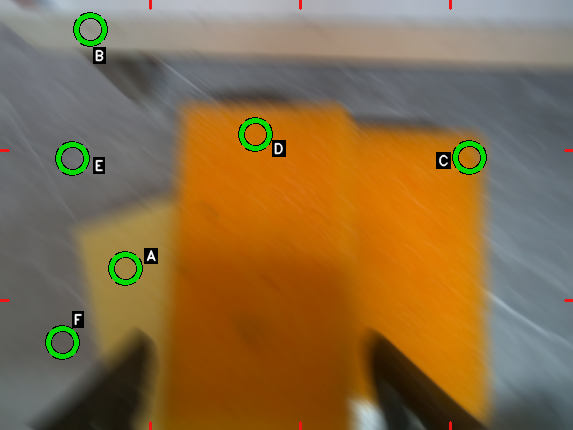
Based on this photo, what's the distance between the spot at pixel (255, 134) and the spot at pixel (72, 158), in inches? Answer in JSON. {"result_in": 4.8}
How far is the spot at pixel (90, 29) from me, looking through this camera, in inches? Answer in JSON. {"result_in": 3.0}
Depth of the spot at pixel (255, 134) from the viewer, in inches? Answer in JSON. {"result_in": 3.6}
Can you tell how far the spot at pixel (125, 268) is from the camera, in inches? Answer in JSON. {"result_in": 4.1}
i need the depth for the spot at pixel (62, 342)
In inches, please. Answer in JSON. {"result_in": 4.7}
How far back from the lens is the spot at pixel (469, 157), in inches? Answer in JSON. {"result_in": 4.6}
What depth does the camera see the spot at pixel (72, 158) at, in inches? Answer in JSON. {"result_in": 5.1}
